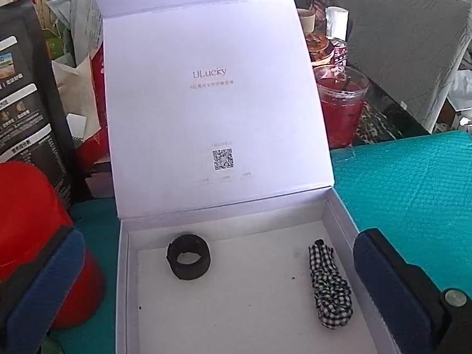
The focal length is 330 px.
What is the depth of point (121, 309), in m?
0.237
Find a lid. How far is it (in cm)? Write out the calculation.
Location: (215, 116)
Endpoints: (106, 101), (312, 70)
Apparent size = √((312 - 106)² + (101 - 70)²) = 208 px
Actual size ≈ 22.1 cm
Depth = focal length × actual size / apparent size = 330 × 22.1 / 208 = 35.1 cm
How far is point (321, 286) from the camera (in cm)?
26.5
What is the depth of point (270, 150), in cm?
32.1
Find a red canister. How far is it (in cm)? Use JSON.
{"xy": [6, 211], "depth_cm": 19.9}
